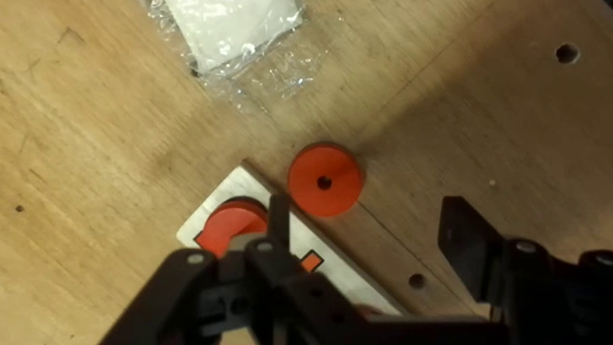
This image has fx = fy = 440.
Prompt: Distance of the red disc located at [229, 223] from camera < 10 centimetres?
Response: no

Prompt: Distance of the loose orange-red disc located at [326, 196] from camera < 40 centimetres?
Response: yes

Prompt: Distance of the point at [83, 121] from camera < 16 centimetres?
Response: no

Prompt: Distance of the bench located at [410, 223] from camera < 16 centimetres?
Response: no

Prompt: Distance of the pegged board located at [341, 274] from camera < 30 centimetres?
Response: yes

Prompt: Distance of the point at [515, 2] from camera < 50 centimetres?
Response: yes

